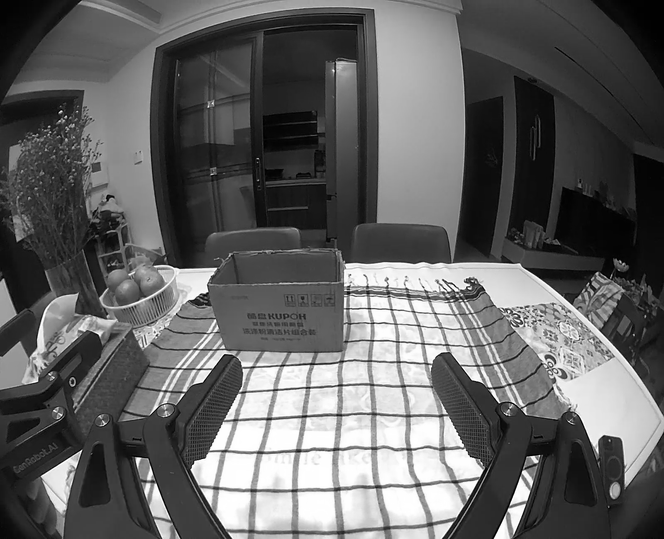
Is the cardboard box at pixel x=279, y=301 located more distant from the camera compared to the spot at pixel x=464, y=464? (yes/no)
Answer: yes
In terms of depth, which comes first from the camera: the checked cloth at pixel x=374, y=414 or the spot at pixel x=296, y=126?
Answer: the checked cloth at pixel x=374, y=414
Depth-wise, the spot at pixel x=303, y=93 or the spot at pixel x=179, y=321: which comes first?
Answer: the spot at pixel x=179, y=321
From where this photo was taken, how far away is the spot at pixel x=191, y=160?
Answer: 143.8 centimetres
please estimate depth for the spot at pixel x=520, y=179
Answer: 206.9 centimetres
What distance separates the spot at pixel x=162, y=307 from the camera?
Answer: 55.3 centimetres
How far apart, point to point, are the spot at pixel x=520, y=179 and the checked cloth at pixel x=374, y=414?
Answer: 293.1 centimetres
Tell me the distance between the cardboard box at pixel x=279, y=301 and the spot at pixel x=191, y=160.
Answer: 166.0 centimetres
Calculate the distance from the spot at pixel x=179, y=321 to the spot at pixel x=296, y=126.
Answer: 339.5 centimetres
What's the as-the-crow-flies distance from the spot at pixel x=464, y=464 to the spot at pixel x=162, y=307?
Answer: 71.5 centimetres
